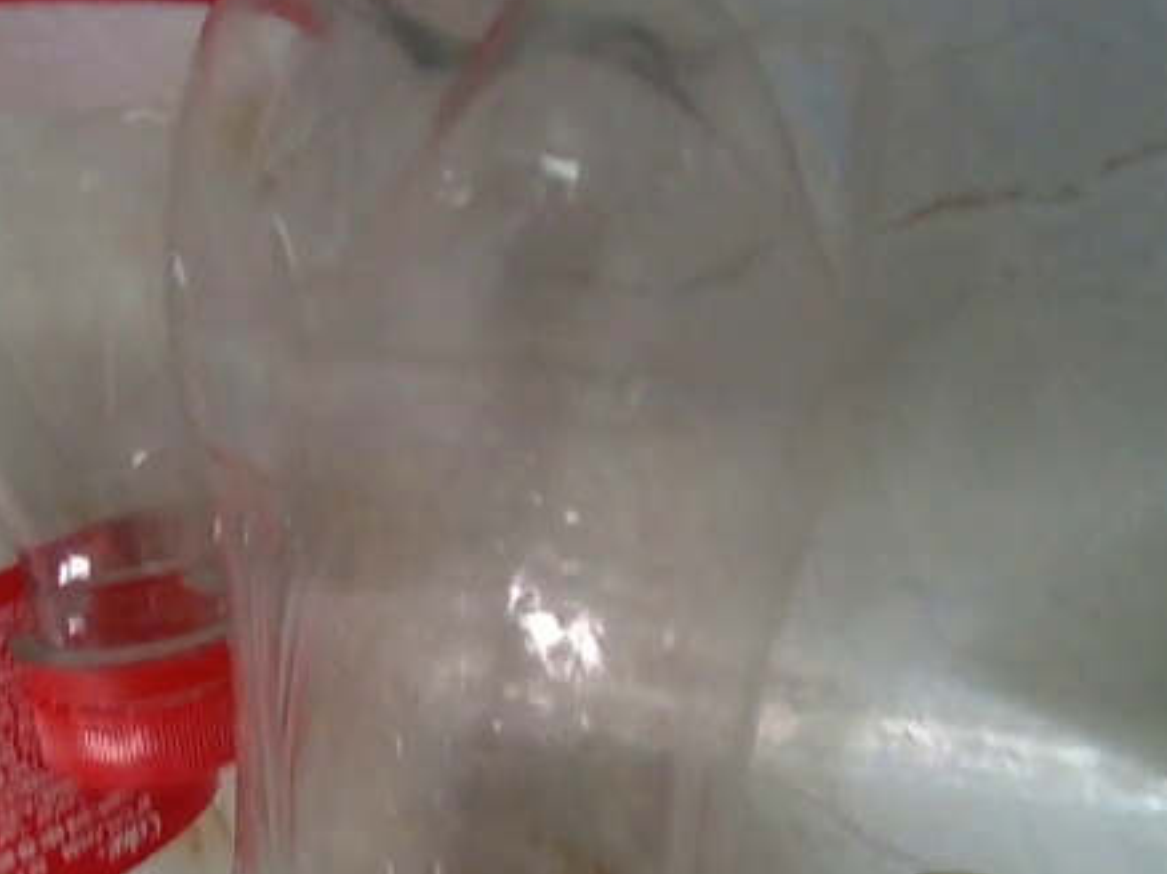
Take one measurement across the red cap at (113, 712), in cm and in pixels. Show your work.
Actual size ≈ 2.3 cm
Edges: (35, 712), (233, 712)
Size in pixels = 233 − 35 = 198 px
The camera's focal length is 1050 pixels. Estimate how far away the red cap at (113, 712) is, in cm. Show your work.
Depth = focal length × actual size ÷ size in pixels = 1050 × 2.3 ÷ 198 = 12.2 cm
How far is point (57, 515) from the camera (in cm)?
12.6
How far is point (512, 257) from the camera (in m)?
0.117
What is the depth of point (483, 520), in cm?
13.2
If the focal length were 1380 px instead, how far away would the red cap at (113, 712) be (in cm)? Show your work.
Depth = focal length × actual size ÷ size in pixels = 1380 × 2.3 ÷ 198 = 16.0 cm
